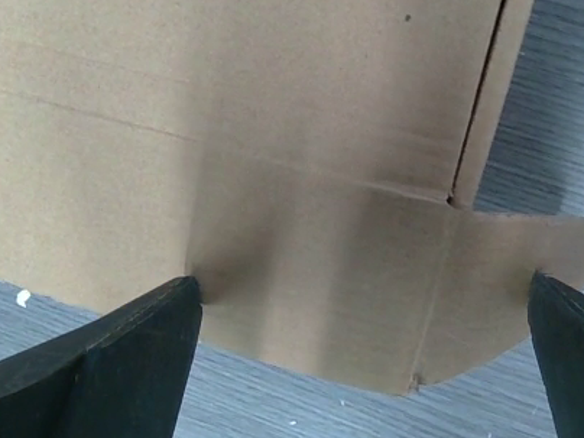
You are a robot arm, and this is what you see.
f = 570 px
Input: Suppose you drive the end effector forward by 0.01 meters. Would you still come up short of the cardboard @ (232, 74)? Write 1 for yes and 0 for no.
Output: 1
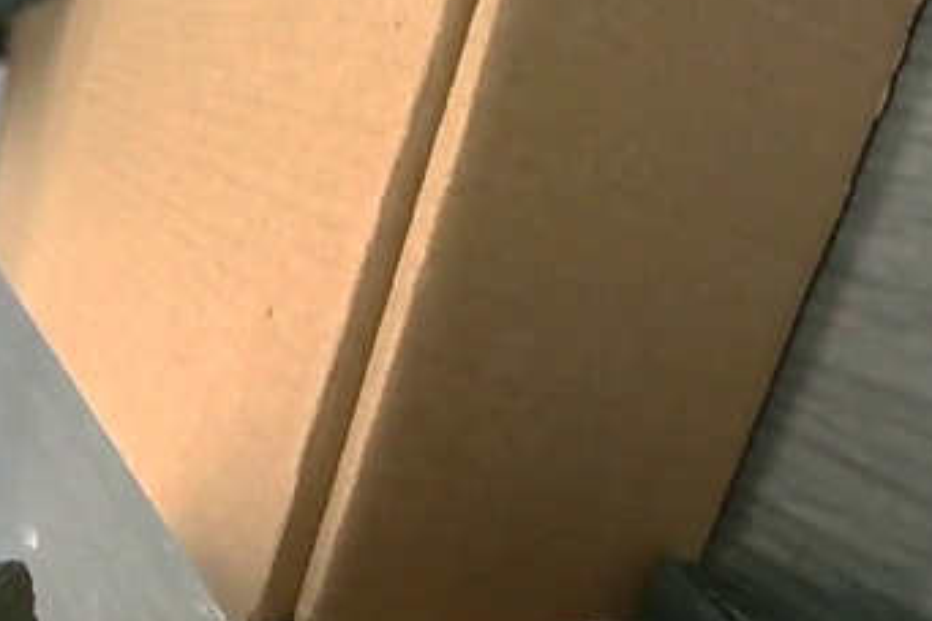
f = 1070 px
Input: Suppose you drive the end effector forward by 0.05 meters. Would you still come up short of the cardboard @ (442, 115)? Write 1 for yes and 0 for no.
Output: 0
